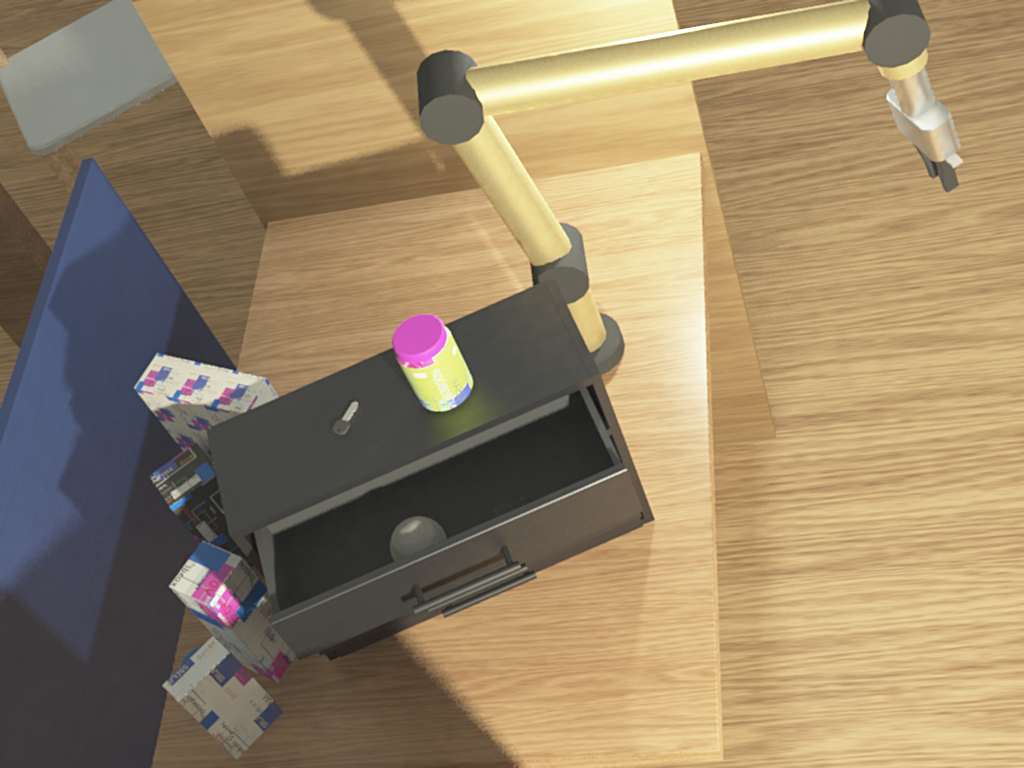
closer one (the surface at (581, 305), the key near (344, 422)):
key near (344, 422)
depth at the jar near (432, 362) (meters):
1.67
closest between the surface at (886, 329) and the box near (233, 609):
box near (233, 609)
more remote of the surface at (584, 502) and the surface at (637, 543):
surface at (637, 543)
